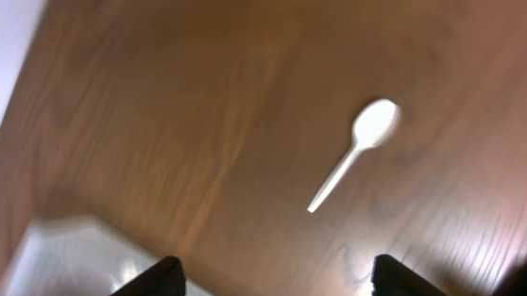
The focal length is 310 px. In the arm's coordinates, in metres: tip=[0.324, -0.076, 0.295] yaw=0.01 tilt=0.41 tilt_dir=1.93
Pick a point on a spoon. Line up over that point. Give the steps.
Spoon: pixel (375, 122)
Spot straight below the gripper: (309, 185)
Offset right in the image ≈ 0.081 m
Offset up in the image ≈ 0.080 m
Image right, in the arm's axes = (cos(yaw), sin(yaw)) = (cos(0.01), sin(0.01)) = (1.000, 0.010)
Image up, in the arm's axes = (-sin(yaw), cos(yaw)) = (-0.010, 1.000)
Move = offset right × image right + offset up × image up = 0.081 × (1.000, 0.010) + 0.080 × (-0.010, 1.000) = (0.080, 0.081) m
New position = tip + move = (0.324, -0.076) + (0.080, 0.081) = (0.404, 0.005) m
Length of the move = √(0.080² + 0.081²) = 0.114 m
Lined up before the move (within 0.02 m)? 0.114 ≥ 0.02, so no
